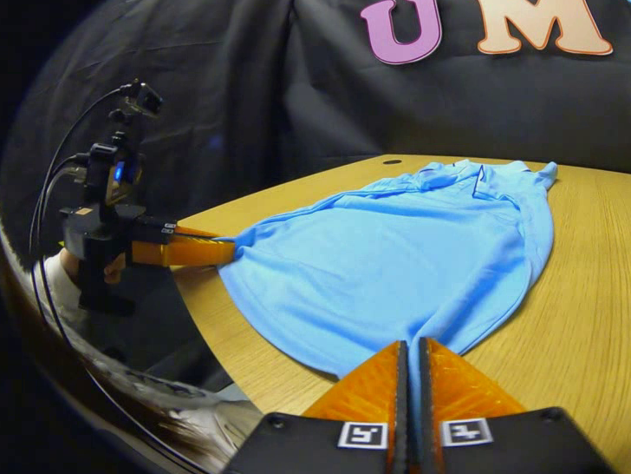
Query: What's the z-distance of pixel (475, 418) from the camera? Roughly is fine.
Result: Roughly 6 cm from the viewpoint.
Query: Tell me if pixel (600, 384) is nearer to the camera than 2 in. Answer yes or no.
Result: no
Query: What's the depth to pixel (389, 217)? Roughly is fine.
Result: Approximately 36 cm.
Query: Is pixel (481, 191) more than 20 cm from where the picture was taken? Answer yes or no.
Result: yes
